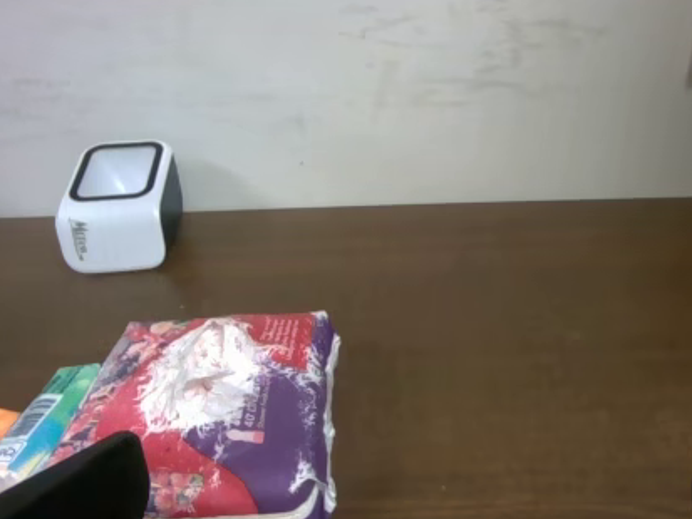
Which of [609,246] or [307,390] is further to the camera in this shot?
[609,246]

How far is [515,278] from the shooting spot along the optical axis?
46.5 cm

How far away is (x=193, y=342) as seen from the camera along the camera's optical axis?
12.52 inches

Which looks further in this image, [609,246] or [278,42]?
[278,42]

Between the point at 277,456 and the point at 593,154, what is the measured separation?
1.637 ft

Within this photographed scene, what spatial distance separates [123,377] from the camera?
303 mm

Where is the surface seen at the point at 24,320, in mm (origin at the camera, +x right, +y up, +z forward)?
(-256, -49, 470)

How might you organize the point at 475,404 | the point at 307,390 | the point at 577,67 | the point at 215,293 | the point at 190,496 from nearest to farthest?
1. the point at 190,496
2. the point at 307,390
3. the point at 475,404
4. the point at 215,293
5. the point at 577,67

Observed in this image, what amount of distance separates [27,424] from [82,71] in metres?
0.417

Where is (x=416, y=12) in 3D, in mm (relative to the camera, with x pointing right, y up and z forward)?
(70, 242, 528)

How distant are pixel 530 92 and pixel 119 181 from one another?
0.419 meters

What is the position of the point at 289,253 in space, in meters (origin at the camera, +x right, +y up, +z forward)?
(-0.053, 0.006, 0.538)

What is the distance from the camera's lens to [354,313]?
43.8 centimetres

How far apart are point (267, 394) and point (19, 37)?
0.490 metres

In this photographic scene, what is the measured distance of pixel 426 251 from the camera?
0.522 m

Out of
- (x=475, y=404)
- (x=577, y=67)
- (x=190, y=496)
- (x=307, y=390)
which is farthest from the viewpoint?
(x=577, y=67)

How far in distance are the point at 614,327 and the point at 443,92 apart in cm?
30.2

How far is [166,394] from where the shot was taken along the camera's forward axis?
283 mm

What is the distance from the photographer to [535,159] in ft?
1.942

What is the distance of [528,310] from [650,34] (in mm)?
330

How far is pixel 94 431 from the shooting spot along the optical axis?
270 millimetres

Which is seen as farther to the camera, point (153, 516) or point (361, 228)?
point (361, 228)

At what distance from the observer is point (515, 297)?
17.37 inches
